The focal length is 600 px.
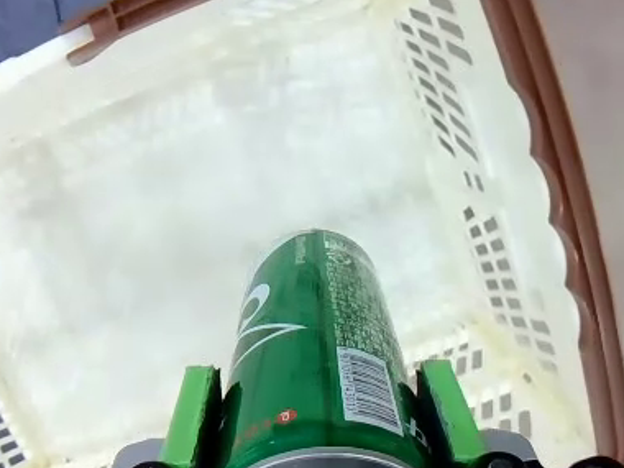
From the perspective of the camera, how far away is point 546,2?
380 mm

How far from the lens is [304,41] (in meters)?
0.379

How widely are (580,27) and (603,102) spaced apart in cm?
5.8

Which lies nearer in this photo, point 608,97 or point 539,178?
point 539,178

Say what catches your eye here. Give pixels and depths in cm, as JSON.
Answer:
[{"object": "can", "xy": [321, 373], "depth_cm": 12.6}]

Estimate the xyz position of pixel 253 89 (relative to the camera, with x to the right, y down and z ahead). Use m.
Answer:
(-0.039, -0.095, 0.385)

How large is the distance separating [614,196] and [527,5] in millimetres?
278

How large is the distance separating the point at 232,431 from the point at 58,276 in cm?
32.8

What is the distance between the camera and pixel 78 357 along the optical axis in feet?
1.363

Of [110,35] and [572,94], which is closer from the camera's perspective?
[110,35]

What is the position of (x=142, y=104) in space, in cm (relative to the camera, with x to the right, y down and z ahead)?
(-11.4, -8.7, 38.2)

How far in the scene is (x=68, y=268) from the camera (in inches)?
15.84

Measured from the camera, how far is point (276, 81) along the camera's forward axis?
1.261ft

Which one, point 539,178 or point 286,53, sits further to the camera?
point 286,53

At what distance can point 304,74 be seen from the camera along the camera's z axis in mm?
384

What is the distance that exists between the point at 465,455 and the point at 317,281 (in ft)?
0.252

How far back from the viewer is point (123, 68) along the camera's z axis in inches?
10.38

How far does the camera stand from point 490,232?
0.310 meters
